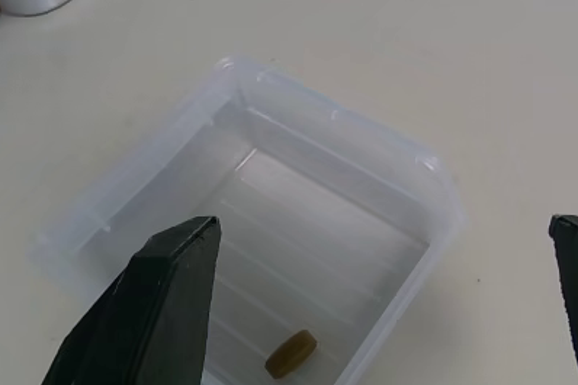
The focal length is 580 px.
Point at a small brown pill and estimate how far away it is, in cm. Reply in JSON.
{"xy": [289, 353], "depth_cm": 20.3}
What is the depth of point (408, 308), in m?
0.220
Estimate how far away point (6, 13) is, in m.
0.335
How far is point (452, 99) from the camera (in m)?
0.272
